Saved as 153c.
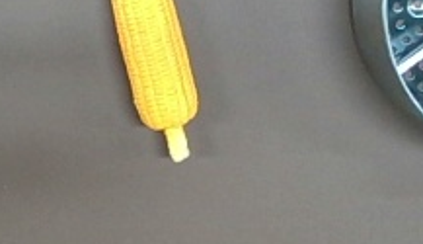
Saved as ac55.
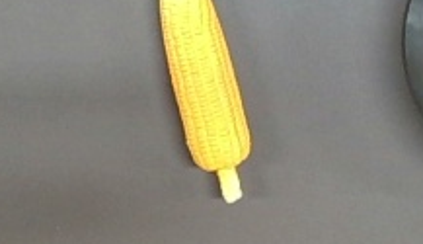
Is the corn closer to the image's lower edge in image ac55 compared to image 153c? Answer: yes
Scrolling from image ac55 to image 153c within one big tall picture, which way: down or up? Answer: down
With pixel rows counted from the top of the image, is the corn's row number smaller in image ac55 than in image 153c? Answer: no
